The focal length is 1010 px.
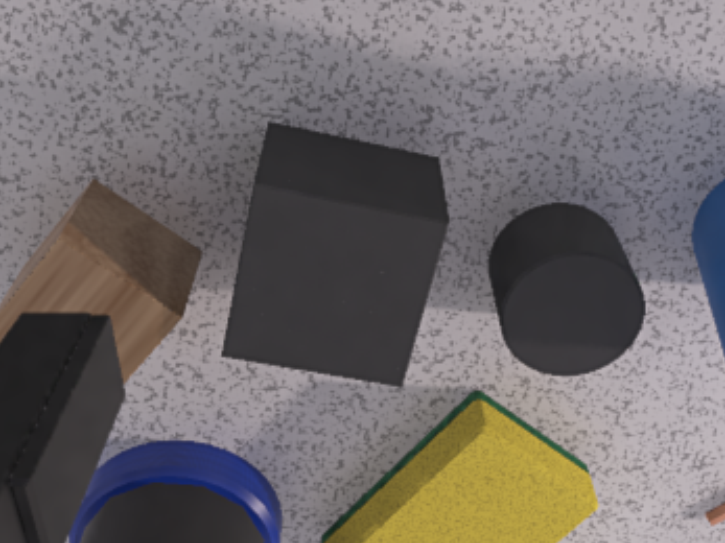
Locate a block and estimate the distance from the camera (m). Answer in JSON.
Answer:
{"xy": [107, 274], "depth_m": 0.352}

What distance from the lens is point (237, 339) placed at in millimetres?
355

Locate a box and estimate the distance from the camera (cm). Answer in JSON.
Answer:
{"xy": [337, 255], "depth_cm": 33.9}

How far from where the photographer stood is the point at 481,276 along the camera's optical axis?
0.408 meters

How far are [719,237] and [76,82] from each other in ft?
0.782

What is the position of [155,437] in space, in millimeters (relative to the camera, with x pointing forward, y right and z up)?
(447, -88, -71)

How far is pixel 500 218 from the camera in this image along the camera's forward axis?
395mm

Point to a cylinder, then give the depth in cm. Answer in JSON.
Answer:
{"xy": [565, 291], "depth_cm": 36.2}

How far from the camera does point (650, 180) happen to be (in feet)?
1.270

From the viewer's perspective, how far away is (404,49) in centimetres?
36.2

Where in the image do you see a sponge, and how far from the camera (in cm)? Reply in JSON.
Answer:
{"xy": [456, 521], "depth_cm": 43.5}

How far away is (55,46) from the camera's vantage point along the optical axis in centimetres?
36.3

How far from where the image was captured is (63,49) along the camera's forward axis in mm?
364

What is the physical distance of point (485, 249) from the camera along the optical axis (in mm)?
402

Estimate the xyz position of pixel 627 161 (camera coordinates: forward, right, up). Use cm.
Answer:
(38.3, 10.2, 4.2)
